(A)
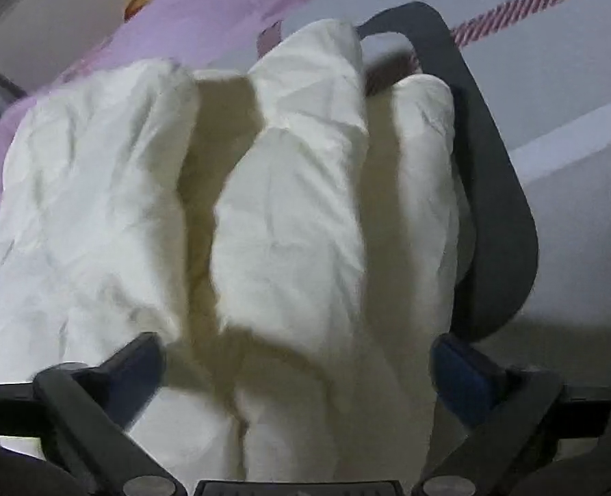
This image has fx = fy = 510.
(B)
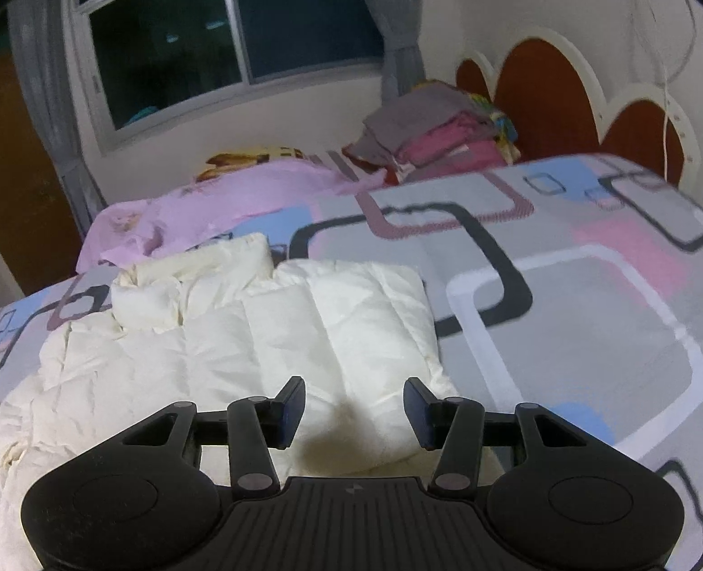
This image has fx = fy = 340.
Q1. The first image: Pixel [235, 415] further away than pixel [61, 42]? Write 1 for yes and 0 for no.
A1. 0

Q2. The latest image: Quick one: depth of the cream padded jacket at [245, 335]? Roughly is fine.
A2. 285mm.

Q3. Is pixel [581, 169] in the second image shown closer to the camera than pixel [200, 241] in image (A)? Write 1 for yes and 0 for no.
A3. 0

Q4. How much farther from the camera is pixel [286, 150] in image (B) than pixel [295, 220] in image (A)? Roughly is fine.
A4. 1252mm.

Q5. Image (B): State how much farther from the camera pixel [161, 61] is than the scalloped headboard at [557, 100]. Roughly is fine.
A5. 305mm.

